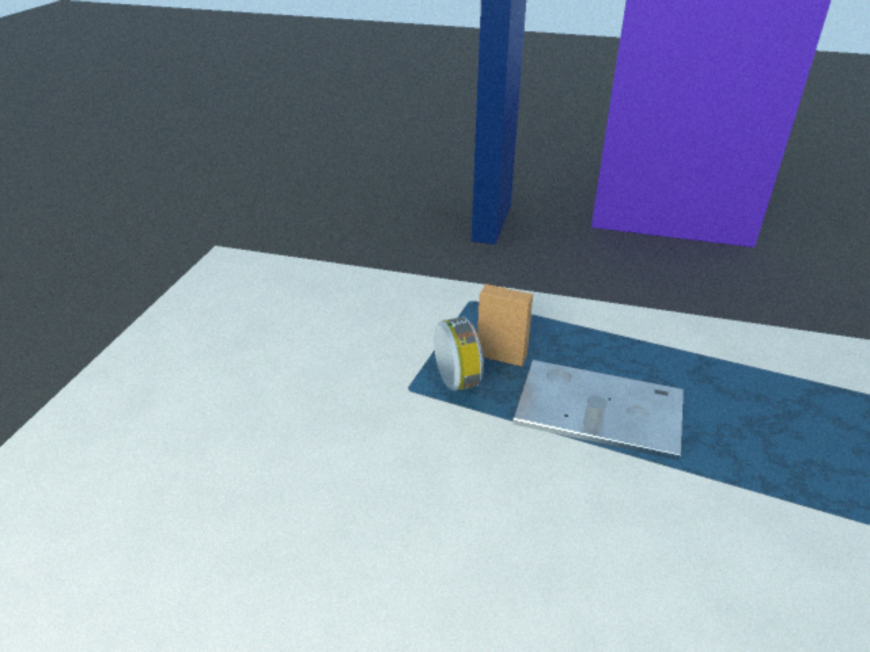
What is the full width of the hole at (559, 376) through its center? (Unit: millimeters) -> 31 millimeters.
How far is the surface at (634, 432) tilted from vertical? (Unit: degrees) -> 90°.
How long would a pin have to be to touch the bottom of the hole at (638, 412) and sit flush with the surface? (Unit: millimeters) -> 3 millimeters.
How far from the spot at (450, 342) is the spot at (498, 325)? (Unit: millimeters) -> 91 millimeters.
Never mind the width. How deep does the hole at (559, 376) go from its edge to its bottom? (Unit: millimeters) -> 5 millimeters.
